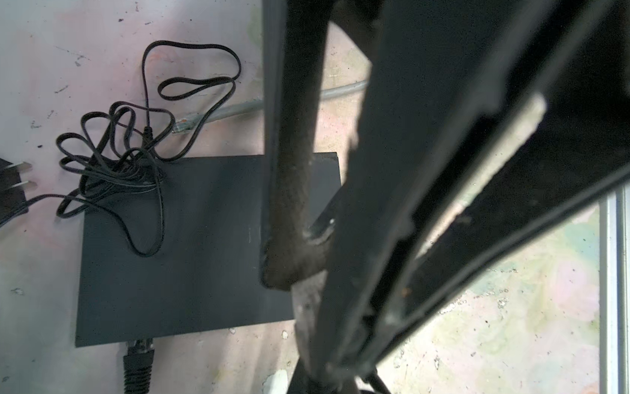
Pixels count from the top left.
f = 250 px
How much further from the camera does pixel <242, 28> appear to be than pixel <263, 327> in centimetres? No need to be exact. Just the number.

6

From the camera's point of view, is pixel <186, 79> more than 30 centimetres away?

No.

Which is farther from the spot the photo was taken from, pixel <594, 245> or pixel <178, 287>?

pixel <594, 245>

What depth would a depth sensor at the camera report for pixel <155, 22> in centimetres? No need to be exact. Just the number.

22

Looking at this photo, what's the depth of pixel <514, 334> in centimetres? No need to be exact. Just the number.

19

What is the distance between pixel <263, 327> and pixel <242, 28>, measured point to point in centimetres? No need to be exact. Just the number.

23

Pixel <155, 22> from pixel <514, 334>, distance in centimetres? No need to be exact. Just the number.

37

